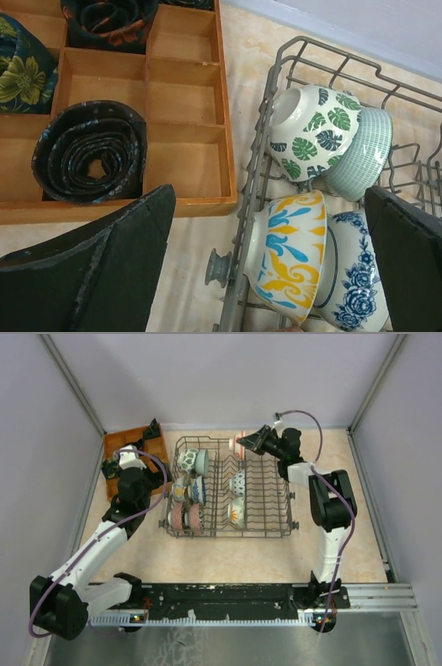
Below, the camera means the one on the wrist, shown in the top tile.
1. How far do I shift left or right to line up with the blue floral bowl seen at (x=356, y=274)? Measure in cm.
It's 7.1 cm right.
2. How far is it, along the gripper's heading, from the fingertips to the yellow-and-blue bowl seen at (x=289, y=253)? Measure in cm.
2.1 cm forward.
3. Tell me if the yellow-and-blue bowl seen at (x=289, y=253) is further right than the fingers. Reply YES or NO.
YES
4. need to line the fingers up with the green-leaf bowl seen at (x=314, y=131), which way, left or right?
For the green-leaf bowl seen at (x=314, y=131), it's right.
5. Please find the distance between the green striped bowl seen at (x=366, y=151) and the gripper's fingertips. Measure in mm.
204 mm away.
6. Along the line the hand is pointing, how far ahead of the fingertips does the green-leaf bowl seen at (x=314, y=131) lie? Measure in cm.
Around 14.1 cm forward.
